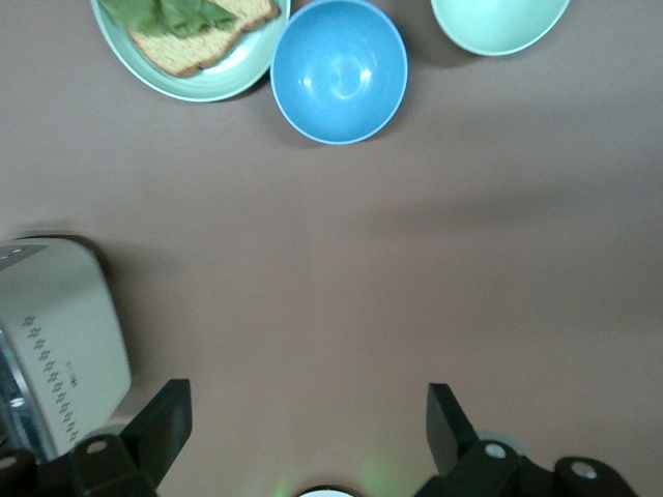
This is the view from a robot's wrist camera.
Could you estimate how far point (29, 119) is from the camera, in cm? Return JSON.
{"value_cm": 46.2}
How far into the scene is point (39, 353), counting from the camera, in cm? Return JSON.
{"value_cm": 39.2}
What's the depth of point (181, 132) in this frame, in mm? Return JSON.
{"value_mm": 466}
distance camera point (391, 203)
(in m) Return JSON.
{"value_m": 0.492}
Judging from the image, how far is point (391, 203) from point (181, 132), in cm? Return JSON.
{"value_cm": 26.1}
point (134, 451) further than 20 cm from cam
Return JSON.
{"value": false}
